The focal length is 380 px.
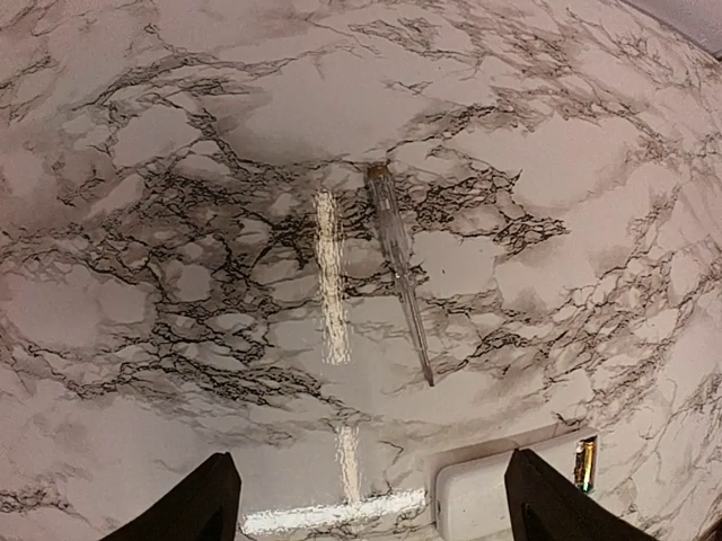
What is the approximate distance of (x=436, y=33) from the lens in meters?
0.252

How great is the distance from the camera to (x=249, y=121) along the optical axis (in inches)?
8.41

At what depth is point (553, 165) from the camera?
0.260 metres

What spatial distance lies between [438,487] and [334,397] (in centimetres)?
8.6

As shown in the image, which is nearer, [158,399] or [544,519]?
[544,519]

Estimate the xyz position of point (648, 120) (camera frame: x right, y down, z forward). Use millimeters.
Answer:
(295, -167, 303)

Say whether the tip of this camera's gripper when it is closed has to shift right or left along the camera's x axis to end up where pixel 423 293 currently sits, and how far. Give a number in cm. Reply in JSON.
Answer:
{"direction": "right", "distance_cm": 3.2}

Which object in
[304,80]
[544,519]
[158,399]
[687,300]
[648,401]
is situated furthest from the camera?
[687,300]

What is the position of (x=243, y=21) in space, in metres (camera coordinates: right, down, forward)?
(-0.089, -0.183, 0.220)

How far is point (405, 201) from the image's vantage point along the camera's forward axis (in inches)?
9.02

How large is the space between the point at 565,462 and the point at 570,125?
0.262 m

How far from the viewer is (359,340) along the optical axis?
213 mm

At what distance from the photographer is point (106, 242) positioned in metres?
0.187

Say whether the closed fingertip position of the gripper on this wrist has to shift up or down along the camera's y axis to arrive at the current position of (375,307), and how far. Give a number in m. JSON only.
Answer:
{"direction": "up", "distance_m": 0.037}

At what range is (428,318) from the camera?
224 millimetres

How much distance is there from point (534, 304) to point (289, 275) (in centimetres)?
16.1

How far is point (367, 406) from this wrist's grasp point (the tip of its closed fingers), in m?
0.119

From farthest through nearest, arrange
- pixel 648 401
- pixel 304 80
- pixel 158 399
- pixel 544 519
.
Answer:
pixel 648 401
pixel 304 80
pixel 158 399
pixel 544 519

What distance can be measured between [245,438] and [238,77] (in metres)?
0.222

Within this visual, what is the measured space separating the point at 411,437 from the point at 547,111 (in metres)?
0.266

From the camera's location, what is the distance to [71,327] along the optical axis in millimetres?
177

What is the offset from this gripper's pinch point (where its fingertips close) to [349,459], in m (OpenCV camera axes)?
(-0.012, 0.052, 0.111)

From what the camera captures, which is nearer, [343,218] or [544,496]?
[544,496]

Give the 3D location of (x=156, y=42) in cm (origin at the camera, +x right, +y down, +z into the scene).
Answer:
(-15.0, -16.7, 20.5)

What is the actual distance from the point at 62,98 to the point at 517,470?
32.3 cm

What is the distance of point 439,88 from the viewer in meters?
0.245
